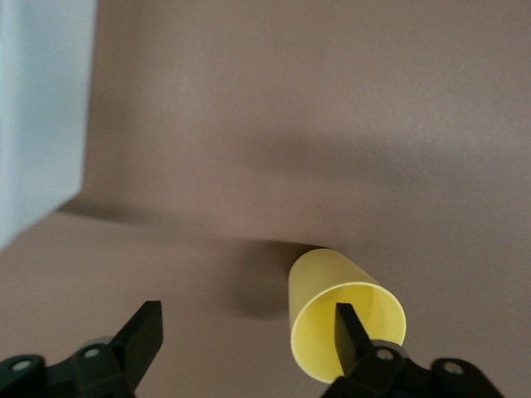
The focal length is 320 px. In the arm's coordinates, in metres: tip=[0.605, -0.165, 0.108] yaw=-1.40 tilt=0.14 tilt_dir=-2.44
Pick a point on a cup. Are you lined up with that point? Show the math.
Cup: pixel (325, 278)
Going straight down, the gripper lands at: (246, 247)
Error right in the image ≈ 0.053 m
Error up in the image ≈ -0.002 m
Image right, in the arm's axes = (cos(yaw), sin(yaw)) = (cos(-1.40), sin(-1.40)) = (0.170, -0.985)
Image up, in the arm's axes = (-sin(yaw), cos(yaw)) = (0.985, 0.170)
Move = error right * image right + error up * image up = 0.053 * (0.170, -0.985) + (-0.002) * (0.985, 0.170) = (0.007, -0.053) m
Target = tip + move = (0.605, -0.165) + (0.007, -0.053) = (0.612, -0.218) m
Length of the move = sqrt(0.007^2 + (-0.053)^2) = 0.053 m
Lined up (within 0.02 m)? 0.053 >= 0.02, so no
